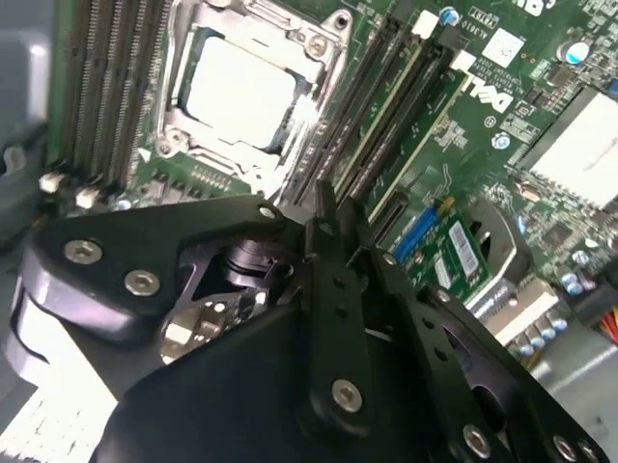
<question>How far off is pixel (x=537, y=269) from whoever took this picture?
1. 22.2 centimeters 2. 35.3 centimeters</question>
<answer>1</answer>
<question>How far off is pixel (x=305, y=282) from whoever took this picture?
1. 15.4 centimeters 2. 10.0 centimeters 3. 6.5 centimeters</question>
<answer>2</answer>
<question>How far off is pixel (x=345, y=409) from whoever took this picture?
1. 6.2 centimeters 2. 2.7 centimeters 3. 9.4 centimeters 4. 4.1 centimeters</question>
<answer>1</answer>
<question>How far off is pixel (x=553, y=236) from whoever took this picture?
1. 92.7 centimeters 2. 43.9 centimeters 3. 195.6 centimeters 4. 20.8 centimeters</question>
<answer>4</answer>
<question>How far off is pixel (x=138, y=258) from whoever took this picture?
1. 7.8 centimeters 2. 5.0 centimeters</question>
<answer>1</answer>
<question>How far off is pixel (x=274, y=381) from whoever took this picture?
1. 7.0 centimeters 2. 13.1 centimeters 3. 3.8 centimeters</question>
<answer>1</answer>
